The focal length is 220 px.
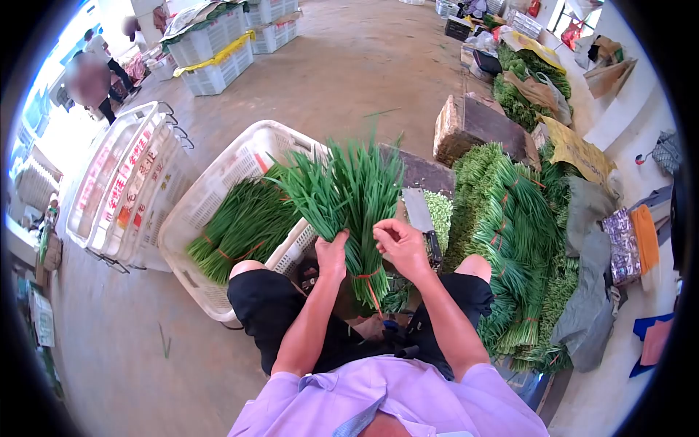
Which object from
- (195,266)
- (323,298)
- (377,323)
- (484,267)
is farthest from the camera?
(195,266)

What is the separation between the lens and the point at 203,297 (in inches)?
23.26

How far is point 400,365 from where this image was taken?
0.380m

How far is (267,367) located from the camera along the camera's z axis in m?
0.429

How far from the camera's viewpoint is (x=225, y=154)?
745mm

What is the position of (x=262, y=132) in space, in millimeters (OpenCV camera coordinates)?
(-361, -374, 850)

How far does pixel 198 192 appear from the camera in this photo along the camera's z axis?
2.416 feet

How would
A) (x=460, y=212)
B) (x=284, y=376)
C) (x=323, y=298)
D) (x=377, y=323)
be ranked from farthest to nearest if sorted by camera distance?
(x=460, y=212) → (x=377, y=323) → (x=323, y=298) → (x=284, y=376)

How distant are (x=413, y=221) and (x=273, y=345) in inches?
22.25

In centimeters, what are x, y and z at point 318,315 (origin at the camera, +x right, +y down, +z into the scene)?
(-6.0, 20.0, 43.8)

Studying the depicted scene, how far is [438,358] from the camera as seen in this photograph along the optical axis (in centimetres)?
45.5

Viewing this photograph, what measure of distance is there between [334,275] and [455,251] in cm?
63.2

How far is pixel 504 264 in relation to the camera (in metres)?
0.715

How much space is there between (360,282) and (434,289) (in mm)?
234

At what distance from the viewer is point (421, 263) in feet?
1.295

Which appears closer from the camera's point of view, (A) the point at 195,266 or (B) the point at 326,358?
(B) the point at 326,358

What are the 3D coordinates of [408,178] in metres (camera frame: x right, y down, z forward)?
(0.232, -0.160, 0.823)

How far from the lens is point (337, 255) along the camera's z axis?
1.612 feet

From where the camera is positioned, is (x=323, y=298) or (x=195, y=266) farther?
(x=195, y=266)

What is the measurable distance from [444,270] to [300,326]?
0.702 meters

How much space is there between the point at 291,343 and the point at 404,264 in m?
0.283

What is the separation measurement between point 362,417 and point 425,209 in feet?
2.243

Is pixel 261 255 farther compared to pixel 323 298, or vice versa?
pixel 261 255
